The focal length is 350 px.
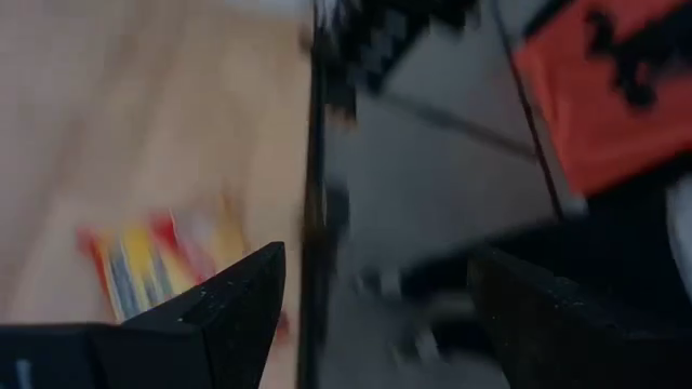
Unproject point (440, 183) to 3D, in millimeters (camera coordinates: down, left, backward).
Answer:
(-69, -440, -1672)

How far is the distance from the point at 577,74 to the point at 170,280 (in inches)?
110.32

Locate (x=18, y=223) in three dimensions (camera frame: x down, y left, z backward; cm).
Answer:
(1.9, 24.1, -25.3)

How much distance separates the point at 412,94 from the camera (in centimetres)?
191.2

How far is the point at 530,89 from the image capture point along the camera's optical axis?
2593 mm

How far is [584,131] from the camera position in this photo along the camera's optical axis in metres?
2.219

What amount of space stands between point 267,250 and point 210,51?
0.373 meters

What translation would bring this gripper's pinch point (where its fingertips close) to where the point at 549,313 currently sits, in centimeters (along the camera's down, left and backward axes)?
(0.4, -3.0, 4.1)

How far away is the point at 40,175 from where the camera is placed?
27.1cm

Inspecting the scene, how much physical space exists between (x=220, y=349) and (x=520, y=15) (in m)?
3.433

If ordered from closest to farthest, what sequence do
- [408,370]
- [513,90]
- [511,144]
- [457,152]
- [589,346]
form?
[589,346], [408,370], [457,152], [511,144], [513,90]

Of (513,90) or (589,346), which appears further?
(513,90)

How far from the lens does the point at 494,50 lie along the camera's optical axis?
2611 millimetres

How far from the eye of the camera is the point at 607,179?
6.678ft

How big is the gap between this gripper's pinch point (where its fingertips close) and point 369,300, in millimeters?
1154

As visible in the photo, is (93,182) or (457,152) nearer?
(93,182)

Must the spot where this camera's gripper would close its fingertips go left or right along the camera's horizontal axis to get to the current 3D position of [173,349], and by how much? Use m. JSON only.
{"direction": "left", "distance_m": 0.035}

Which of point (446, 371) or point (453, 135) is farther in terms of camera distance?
point (453, 135)

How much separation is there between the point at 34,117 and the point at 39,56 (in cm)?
6.5

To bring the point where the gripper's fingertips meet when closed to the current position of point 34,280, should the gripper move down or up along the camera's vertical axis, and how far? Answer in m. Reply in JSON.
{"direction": "down", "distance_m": 0.039}

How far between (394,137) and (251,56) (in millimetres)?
1297

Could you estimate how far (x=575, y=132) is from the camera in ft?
7.445

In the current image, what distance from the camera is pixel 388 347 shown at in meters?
1.169

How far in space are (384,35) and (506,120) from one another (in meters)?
1.874

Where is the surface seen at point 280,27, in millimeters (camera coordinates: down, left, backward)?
(-225, 90, -461)

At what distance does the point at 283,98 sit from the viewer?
1.350 ft

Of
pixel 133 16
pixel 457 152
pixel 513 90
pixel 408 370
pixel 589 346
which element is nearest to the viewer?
pixel 589 346
